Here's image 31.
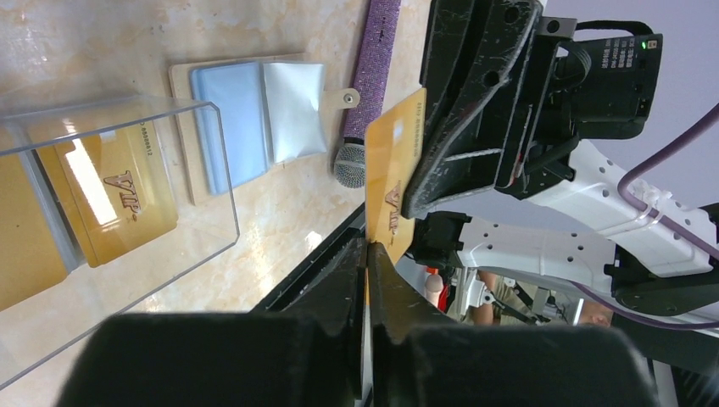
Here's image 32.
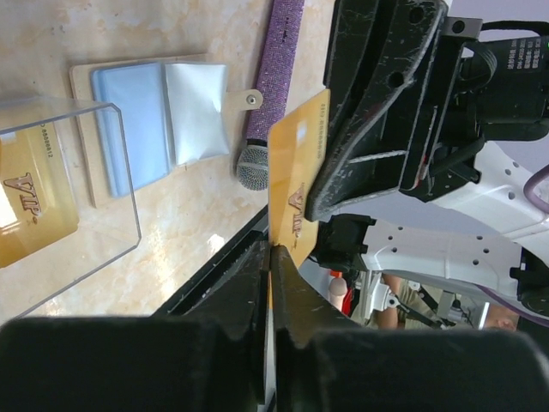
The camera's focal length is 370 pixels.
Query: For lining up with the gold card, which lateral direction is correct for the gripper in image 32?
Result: left
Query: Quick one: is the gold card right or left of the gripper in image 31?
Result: left
